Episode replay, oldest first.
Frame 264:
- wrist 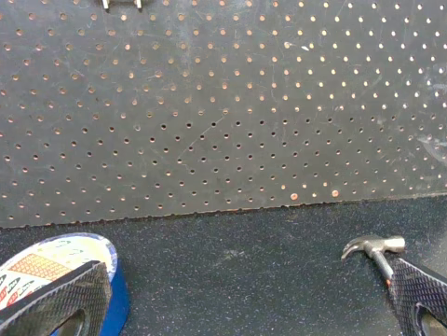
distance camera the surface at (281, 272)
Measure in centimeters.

27.9

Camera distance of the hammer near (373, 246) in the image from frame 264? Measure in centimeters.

28.3

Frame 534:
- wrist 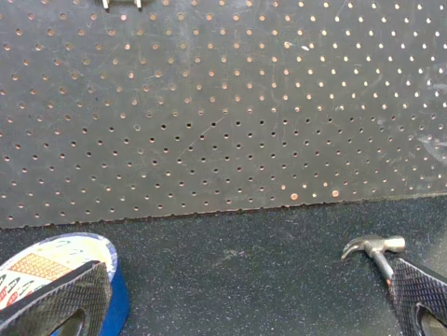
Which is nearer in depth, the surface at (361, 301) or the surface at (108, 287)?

surface at (108, 287)

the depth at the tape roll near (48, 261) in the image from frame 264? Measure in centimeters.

25.2

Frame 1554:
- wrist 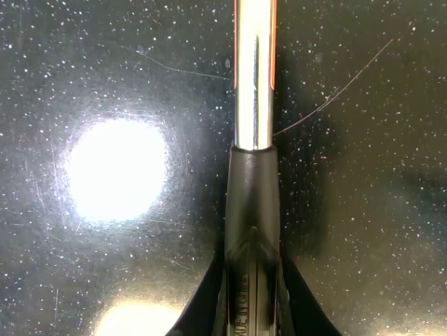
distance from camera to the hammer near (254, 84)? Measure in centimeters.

8.0

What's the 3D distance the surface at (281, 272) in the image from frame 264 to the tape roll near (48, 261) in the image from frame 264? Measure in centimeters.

19.5

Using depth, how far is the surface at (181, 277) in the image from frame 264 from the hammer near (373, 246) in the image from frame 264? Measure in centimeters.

18.5

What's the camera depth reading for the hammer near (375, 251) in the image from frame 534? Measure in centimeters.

28.0

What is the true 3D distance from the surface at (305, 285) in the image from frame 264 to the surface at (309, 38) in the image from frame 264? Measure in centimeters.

23.7

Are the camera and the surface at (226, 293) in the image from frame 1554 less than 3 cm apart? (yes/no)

No

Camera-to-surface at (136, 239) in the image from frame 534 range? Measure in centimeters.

32.6

